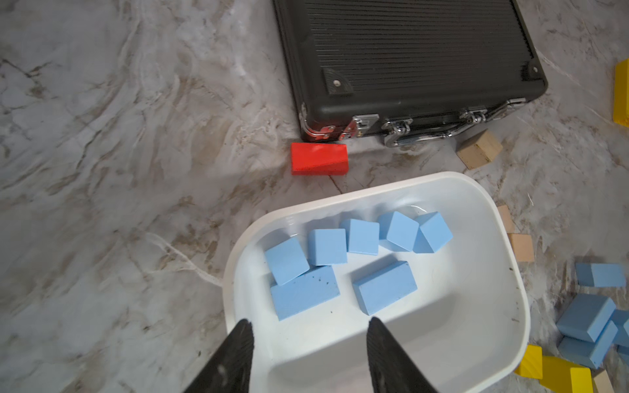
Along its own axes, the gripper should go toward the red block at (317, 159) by 0.007 meters to the right and 0.023 meters up.
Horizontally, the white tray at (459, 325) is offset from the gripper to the right.
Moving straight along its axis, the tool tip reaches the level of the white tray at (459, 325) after 0.090 meters.
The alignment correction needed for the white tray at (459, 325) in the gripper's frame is 0.157 meters to the right and 0.125 meters down.
